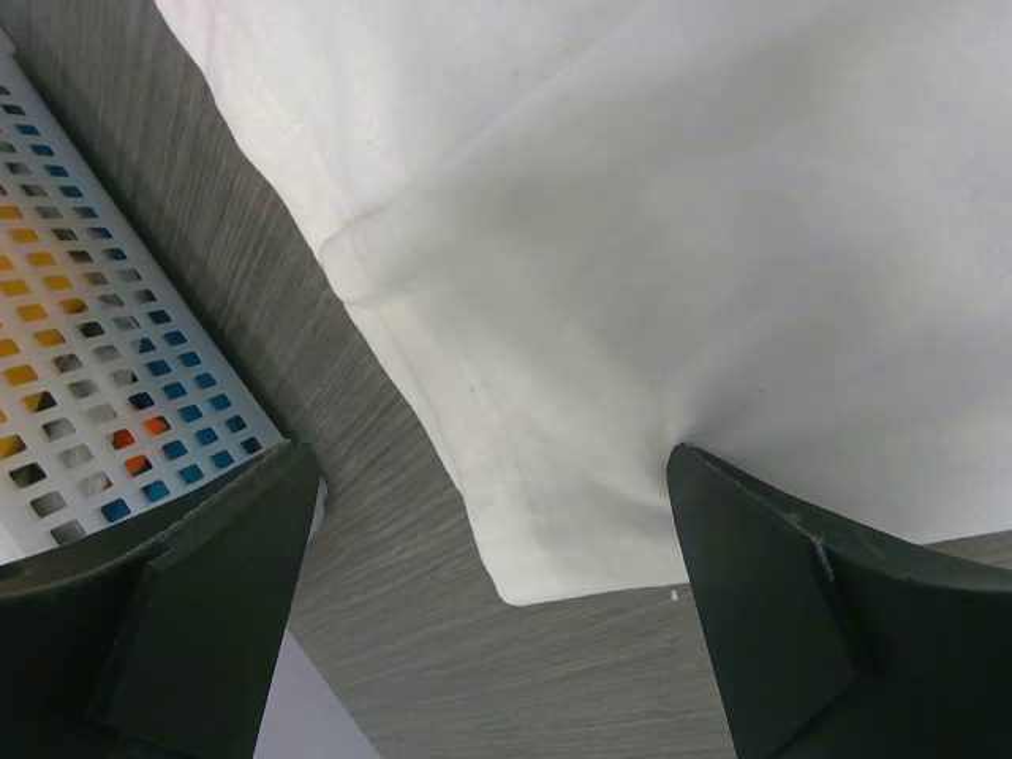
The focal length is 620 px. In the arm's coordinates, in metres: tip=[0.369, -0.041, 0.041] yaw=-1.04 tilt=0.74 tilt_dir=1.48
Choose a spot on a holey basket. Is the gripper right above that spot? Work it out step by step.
Holey basket: pixel (124, 410)
Going straight down, the gripper lands at: (526, 434)
Error right in the picture: about -0.138 m
Error up in the picture: about -0.021 m (as if seen from straight overhead; perspective puts the point's pixel above the landing spot)
Picture right, in the arm's axes = (cos(yaw), sin(yaw)) = (cos(-1.04), sin(-1.04)) = (0.506, -0.862)
Picture up, in the arm's axes = (-sin(yaw), cos(yaw)) = (0.862, 0.506)
Move = error right * picture right + error up * picture up = -0.138 * (0.506, -0.862) + (-0.021) * (0.862, 0.506) = (-0.088, 0.108) m
New position = tip + move = (0.369, -0.041) + (-0.088, 0.108) = (0.281, 0.067) m
Length of the move = sqrt((-0.088)^2 + 0.108^2) = 0.139 m
Lined up (within 0.02 m)? 0.139 >= 0.02, so no
